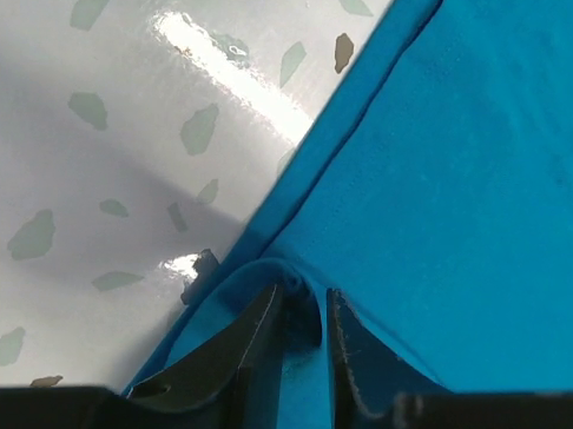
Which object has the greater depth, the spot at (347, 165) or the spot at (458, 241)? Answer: spot at (458, 241)
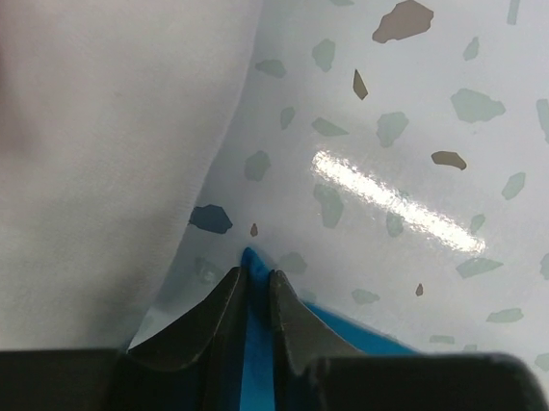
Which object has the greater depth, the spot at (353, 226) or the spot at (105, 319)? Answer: spot at (353, 226)
